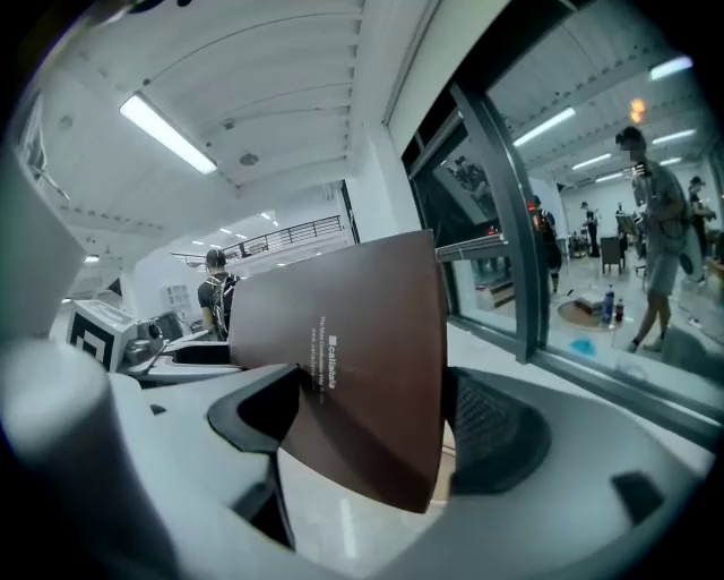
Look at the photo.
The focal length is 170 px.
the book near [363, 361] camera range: 95 millimetres
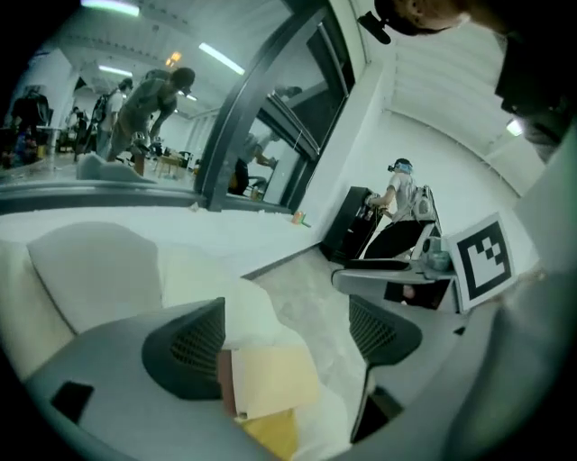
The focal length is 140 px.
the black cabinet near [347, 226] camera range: 1668 millimetres
